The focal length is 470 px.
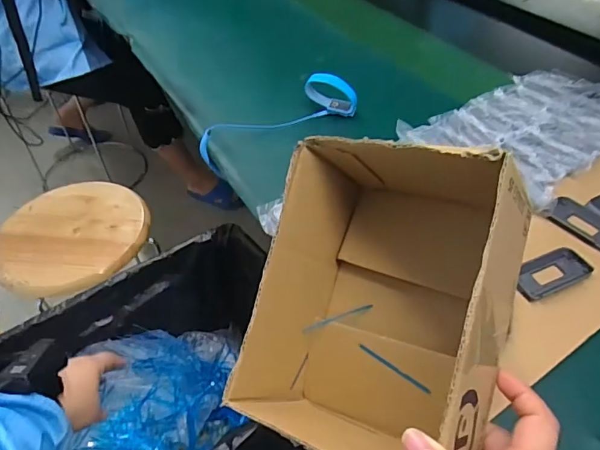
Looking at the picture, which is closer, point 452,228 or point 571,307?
point 452,228

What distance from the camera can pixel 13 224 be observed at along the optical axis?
0.919 meters

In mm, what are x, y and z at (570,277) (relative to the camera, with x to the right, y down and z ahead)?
(261, 50, 453)

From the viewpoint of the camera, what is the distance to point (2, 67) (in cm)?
124.6

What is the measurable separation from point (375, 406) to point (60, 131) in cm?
170.4

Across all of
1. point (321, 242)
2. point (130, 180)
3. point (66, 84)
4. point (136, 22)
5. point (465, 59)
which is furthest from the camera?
point (130, 180)

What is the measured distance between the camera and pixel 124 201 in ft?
3.194

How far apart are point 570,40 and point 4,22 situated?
4.241 feet

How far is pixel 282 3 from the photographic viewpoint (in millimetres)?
949

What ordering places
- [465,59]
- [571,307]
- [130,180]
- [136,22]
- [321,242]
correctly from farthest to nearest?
[130,180] → [136,22] → [465,59] → [571,307] → [321,242]

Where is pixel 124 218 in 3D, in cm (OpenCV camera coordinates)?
(-35.3, -1.4, 94.5)

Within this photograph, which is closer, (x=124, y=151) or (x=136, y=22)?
(x=136, y=22)

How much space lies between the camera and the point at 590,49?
83.5 centimetres

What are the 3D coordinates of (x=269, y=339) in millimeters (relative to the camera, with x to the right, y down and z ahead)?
(-22, 83, 339)

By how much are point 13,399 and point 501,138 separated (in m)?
0.589

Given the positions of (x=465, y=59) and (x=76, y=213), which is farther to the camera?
(x=76, y=213)

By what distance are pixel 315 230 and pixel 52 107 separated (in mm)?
1633

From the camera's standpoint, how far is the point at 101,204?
961 millimetres

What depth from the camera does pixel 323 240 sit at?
0.391 meters

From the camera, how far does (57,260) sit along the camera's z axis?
0.874 m

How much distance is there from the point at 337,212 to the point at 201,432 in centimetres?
41.4

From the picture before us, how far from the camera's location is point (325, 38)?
0.838 m

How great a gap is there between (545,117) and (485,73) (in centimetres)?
14.1
